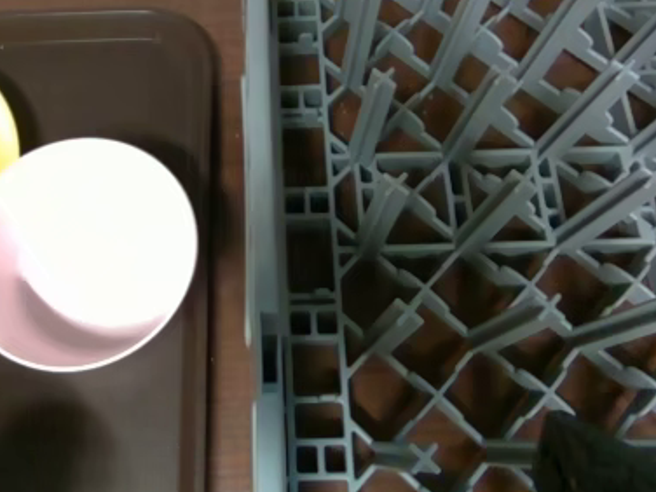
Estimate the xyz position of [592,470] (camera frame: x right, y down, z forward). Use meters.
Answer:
(0.037, 0.032, 0.086)

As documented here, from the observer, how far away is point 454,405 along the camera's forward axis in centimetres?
29.9

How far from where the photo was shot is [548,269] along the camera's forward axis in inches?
12.82

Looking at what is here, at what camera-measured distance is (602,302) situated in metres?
0.323

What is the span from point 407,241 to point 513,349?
0.078 meters

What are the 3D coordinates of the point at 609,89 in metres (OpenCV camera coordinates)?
(0.127, -0.071, 0.280)

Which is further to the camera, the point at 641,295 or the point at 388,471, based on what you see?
the point at 641,295

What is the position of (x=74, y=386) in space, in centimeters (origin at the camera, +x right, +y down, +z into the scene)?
(-13.3, 7.4, 28.1)

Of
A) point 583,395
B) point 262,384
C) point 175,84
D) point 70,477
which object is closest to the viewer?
point 262,384

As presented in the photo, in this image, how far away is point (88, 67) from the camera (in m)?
0.347

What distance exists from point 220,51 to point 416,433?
0.839ft

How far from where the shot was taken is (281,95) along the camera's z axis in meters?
0.338

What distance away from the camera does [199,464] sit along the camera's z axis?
0.898 feet

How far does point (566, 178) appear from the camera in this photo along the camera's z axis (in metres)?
0.339

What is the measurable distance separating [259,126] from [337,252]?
9.9cm

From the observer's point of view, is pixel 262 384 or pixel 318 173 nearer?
pixel 262 384

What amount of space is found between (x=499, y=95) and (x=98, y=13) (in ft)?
0.827

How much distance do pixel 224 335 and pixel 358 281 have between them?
0.255ft

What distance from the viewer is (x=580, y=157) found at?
34.1 centimetres

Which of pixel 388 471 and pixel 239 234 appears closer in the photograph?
pixel 388 471

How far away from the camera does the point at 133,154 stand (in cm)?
27.8

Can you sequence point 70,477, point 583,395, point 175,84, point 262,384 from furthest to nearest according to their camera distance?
point 175,84 → point 583,395 → point 70,477 → point 262,384

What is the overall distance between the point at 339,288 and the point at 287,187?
0.067 m
